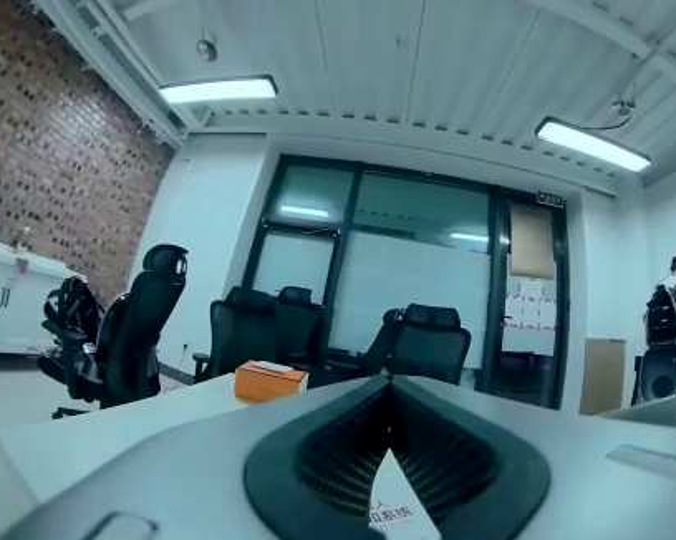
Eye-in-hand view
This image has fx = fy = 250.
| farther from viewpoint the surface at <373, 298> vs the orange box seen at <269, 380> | surface at <373, 298> |
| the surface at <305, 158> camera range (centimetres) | 276.9 |
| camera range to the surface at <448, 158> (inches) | 86.5 |
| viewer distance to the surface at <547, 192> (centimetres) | 214.9 |
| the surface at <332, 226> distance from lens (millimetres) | 2568 |
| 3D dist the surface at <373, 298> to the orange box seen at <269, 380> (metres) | 1.917 |
